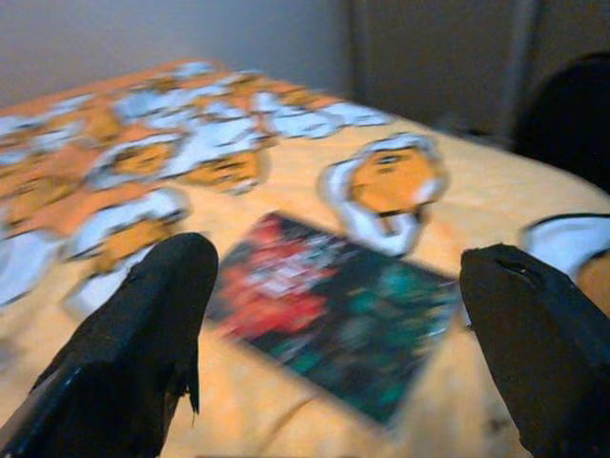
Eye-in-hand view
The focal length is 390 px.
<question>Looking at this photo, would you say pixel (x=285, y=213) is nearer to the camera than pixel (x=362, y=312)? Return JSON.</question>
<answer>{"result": false}</answer>
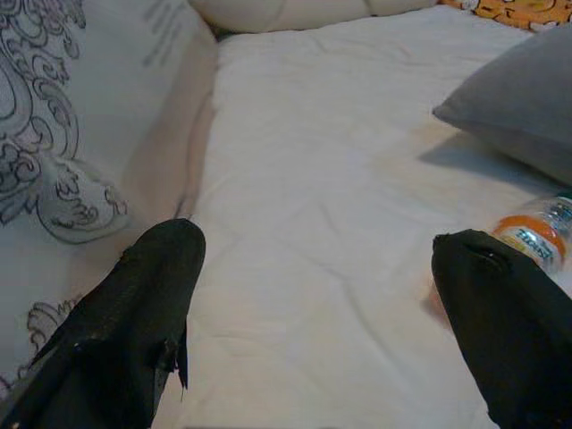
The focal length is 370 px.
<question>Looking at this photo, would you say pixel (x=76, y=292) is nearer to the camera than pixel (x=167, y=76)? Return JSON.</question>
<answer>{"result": true}</answer>
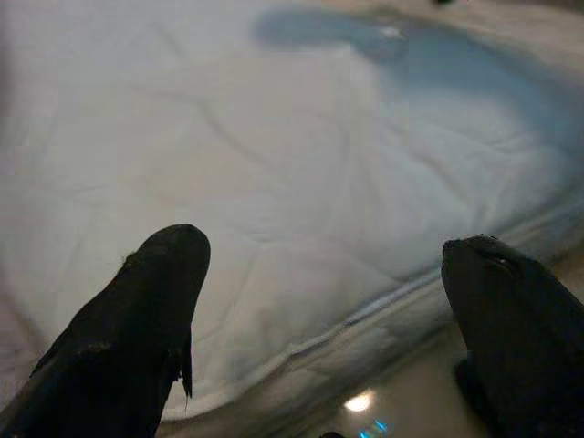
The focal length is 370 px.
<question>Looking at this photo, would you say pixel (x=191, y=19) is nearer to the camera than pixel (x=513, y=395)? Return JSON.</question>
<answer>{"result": false}</answer>
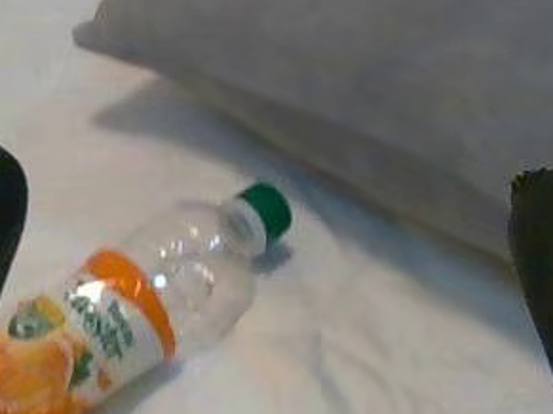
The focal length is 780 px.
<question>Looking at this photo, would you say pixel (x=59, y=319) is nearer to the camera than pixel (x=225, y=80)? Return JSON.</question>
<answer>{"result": true}</answer>
